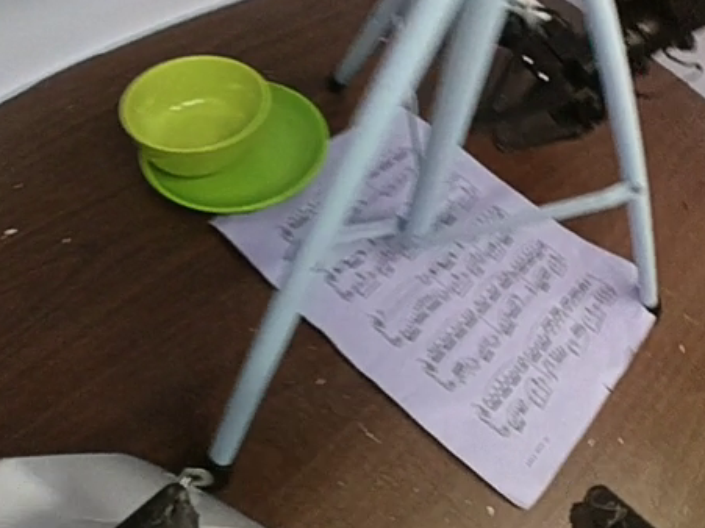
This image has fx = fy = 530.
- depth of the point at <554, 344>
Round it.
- 35 cm.
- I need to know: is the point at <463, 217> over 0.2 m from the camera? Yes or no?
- Yes.
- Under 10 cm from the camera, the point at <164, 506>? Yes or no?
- Yes.
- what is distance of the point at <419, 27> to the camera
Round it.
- 17 cm.
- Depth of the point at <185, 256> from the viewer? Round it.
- 36 cm.
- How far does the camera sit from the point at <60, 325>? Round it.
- 32 cm.
